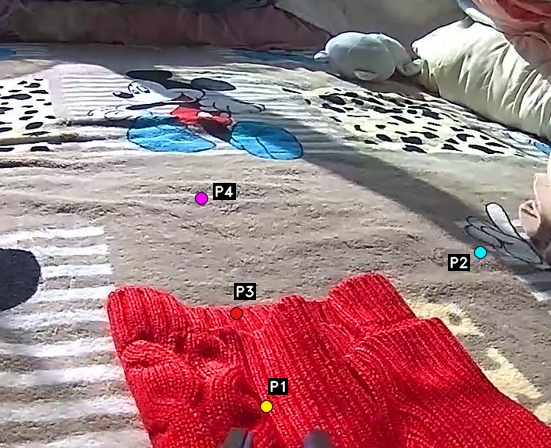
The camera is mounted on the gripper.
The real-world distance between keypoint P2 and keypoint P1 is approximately 279 millimetres.
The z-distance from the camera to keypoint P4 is 456 millimetres.
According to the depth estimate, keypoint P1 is 245 millimetres from the camera.
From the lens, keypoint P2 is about 457 millimetres away.
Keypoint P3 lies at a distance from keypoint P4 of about 156 millimetres.
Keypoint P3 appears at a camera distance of 321 millimetres.
